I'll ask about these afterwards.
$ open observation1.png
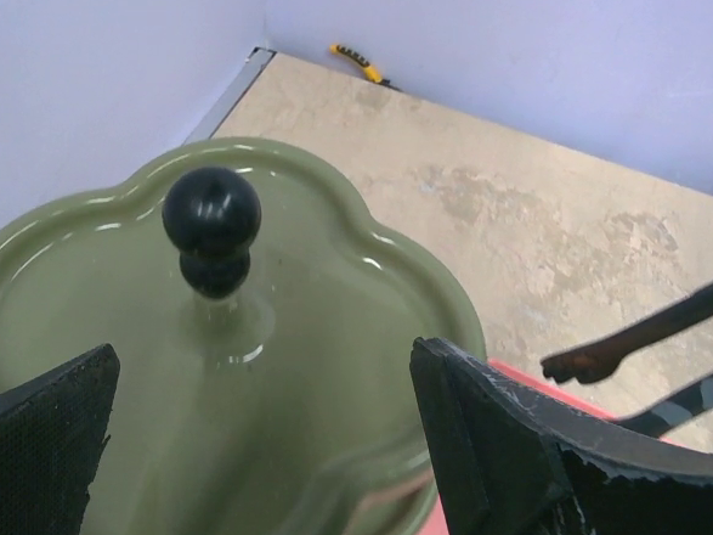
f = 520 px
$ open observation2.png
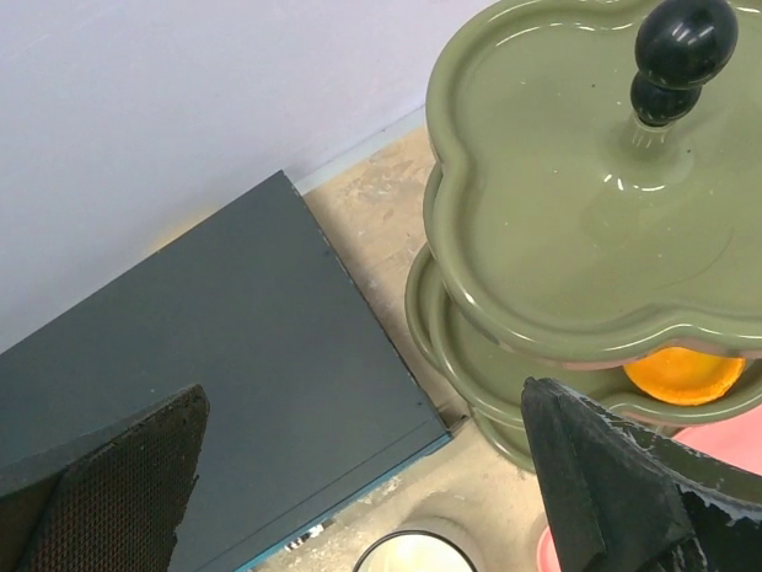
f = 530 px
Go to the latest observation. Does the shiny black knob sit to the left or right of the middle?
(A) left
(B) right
B
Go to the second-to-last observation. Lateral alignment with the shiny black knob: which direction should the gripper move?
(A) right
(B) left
B
